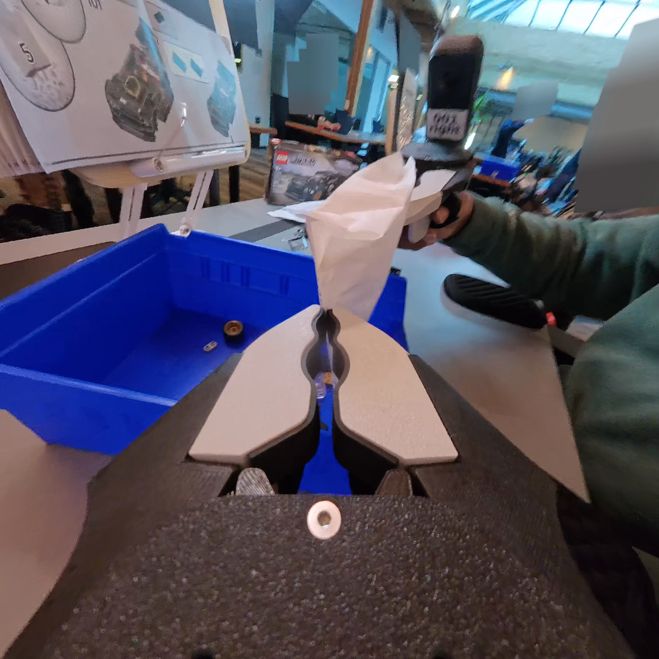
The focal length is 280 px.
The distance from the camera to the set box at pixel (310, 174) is 76 centimetres.
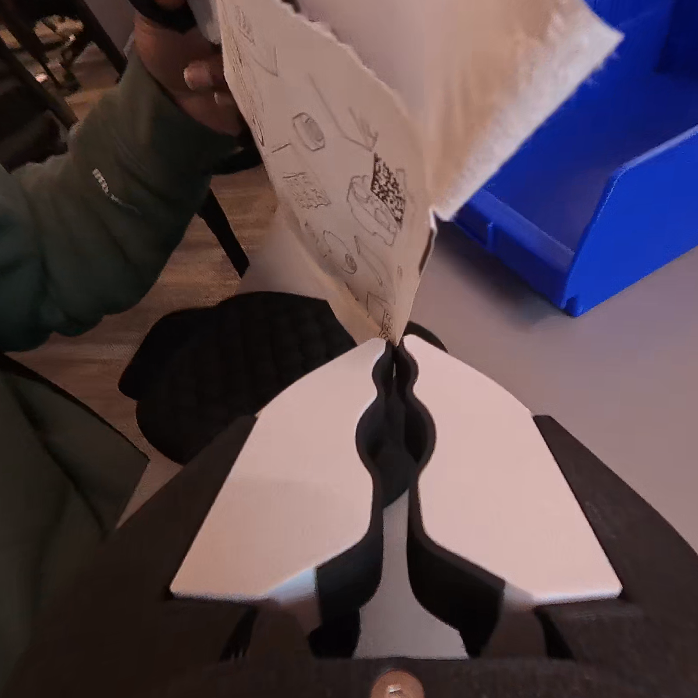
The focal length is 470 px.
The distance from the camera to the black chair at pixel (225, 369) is 29 centimetres.
